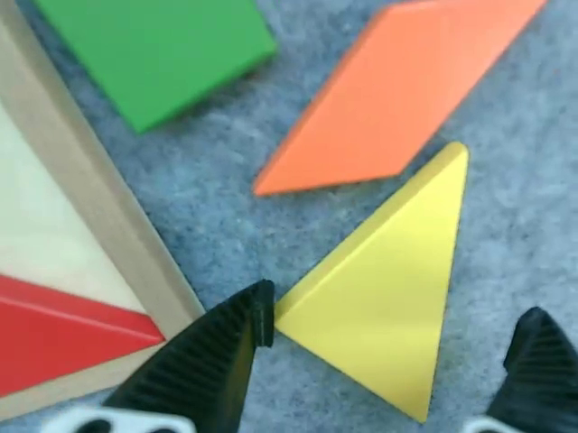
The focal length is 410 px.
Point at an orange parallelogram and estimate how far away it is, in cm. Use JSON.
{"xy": [402, 91], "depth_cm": 8.4}
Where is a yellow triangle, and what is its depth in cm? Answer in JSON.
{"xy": [383, 293], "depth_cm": 11.0}
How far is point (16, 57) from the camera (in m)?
0.077
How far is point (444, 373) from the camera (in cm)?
13.9
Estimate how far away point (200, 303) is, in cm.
11.5
